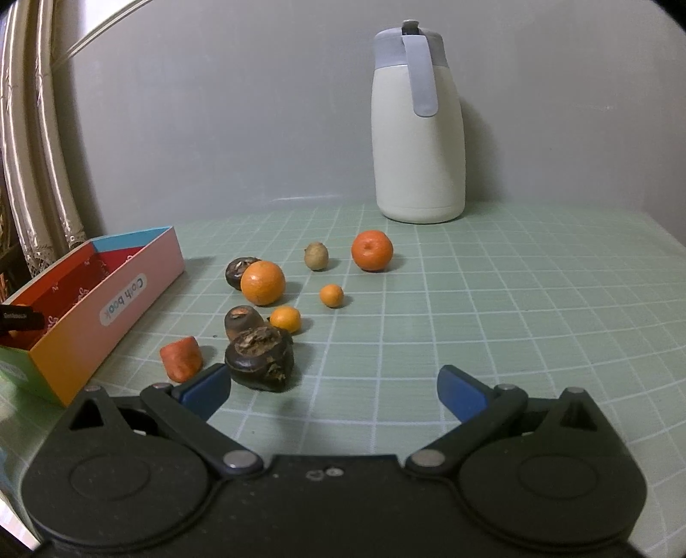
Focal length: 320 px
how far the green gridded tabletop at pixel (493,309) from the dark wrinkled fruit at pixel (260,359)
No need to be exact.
Approximately 17 centimetres
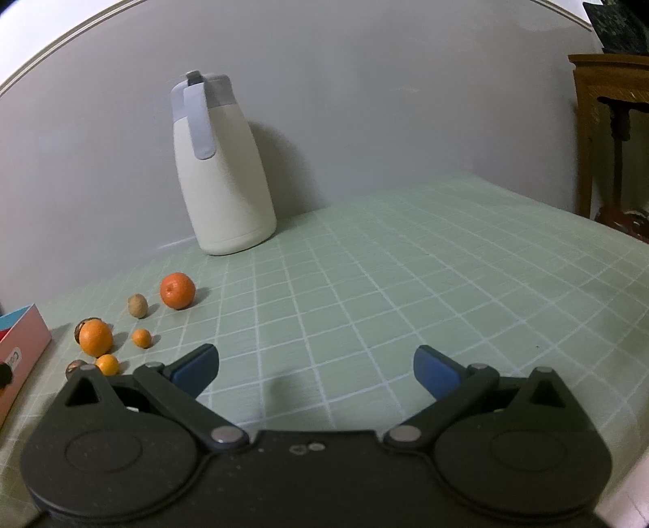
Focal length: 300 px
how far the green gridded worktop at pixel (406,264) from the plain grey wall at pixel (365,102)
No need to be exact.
Approximately 35 centimetres
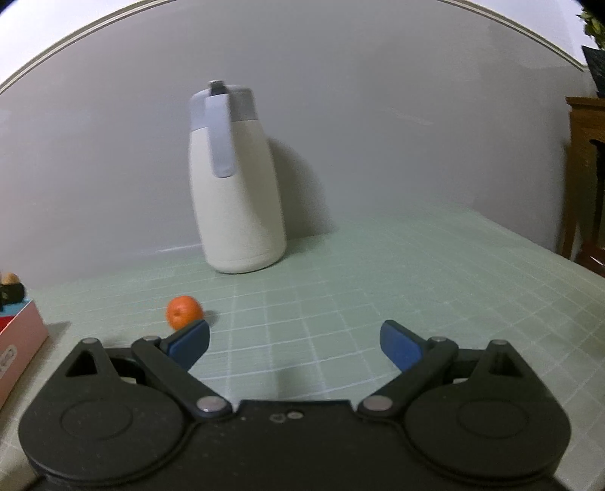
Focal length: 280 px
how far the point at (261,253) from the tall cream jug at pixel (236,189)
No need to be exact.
Approximately 9 centimetres
